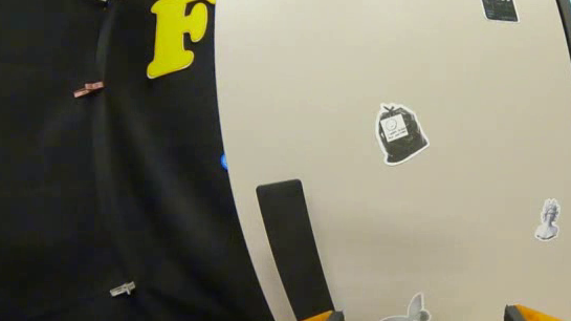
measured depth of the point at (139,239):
99.5 cm
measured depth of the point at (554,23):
25.3 cm
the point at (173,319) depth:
99.1 cm
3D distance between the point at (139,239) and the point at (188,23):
73.2 cm
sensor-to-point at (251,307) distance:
90.6 cm
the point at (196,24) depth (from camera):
93.1 cm
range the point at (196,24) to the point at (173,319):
101.6 cm
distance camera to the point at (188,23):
94.0 cm
